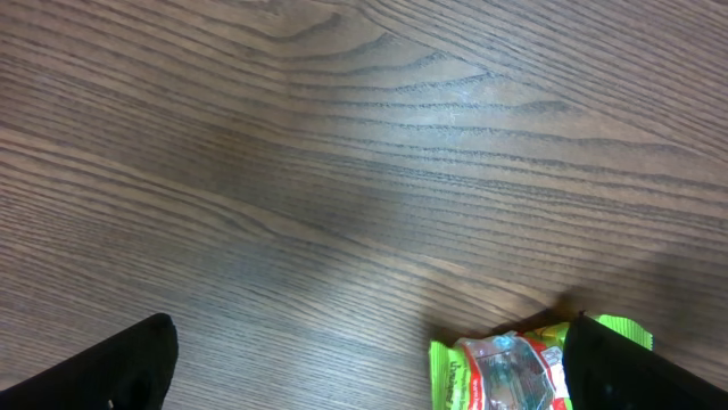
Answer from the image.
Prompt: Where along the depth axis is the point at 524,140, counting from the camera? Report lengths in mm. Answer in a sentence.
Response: It's roughly 228 mm from the lens.

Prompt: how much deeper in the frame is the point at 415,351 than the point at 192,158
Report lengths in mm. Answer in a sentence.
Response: Depth difference is 38 mm.

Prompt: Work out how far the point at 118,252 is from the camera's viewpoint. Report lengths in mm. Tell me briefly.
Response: About 231 mm from the camera.

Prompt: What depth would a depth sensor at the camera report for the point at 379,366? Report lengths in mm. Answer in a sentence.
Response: That's 259 mm.

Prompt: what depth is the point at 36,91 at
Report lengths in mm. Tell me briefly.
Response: 207 mm or so.

